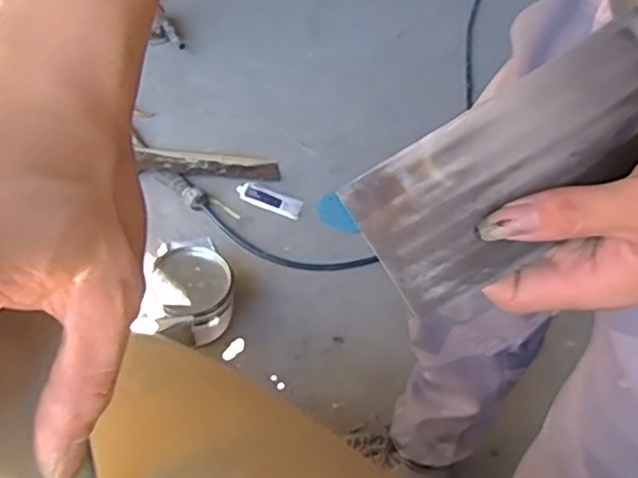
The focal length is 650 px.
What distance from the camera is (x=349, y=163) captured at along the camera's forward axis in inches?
57.03

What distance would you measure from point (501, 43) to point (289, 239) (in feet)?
3.058

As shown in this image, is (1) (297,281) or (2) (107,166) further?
(1) (297,281)

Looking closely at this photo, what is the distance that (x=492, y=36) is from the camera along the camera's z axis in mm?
1845

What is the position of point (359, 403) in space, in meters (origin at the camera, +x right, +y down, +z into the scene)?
(0.063, 0.264, 1.076)

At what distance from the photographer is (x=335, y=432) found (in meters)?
1.045

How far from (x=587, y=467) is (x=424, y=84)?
4.264ft

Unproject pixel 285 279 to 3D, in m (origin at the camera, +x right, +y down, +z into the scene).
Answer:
(-0.065, 0.075, 1.241)

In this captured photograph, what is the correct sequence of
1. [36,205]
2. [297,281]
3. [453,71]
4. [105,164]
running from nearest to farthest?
1. [36,205]
2. [105,164]
3. [297,281]
4. [453,71]

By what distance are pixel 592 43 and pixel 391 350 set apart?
89.1cm

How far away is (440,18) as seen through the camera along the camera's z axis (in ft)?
6.233

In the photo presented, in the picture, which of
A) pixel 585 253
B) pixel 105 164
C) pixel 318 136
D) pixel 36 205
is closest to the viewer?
pixel 36 205

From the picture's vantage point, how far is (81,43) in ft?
0.683

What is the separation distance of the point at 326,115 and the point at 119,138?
1.396 meters

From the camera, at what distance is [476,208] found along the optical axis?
296 millimetres

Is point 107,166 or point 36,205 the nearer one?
point 36,205

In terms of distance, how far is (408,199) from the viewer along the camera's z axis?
0.293m

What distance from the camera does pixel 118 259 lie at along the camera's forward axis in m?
0.198

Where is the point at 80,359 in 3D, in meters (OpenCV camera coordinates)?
(-0.073, 0.037, 0.197)

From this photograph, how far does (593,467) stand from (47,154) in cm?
46.8

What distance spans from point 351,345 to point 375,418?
13.4cm

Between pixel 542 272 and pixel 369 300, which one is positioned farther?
pixel 369 300

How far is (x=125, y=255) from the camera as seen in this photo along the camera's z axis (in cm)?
20.0
